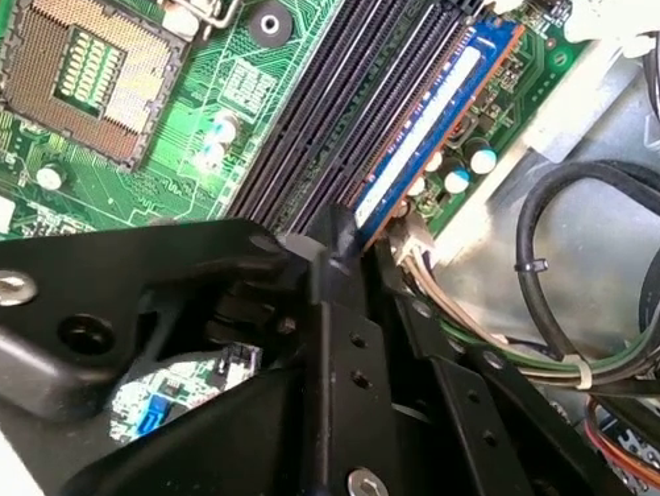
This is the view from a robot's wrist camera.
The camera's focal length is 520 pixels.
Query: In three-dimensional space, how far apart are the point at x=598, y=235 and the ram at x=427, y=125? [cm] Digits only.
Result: 10.6
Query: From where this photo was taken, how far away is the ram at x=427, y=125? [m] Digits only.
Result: 0.130
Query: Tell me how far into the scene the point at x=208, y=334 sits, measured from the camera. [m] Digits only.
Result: 0.104
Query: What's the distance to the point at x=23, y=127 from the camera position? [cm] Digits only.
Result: 15.4
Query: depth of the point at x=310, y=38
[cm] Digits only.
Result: 14.5
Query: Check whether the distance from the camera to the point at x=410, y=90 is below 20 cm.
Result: yes
